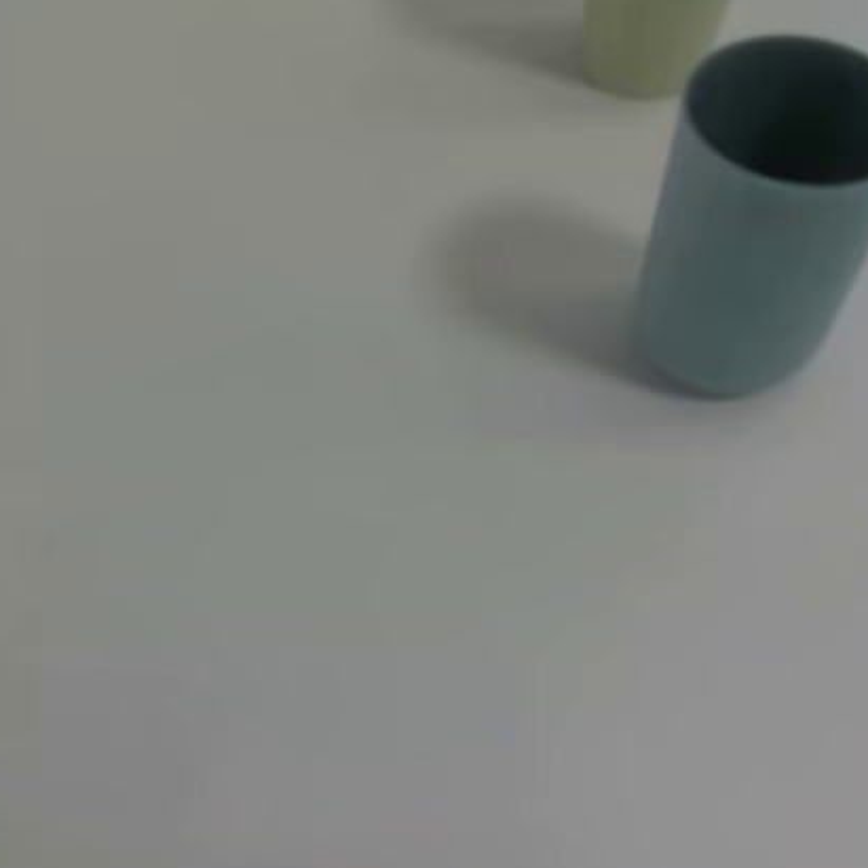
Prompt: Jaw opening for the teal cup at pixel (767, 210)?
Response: 6.7 centimetres

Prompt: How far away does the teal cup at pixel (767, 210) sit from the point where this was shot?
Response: 38.3 centimetres

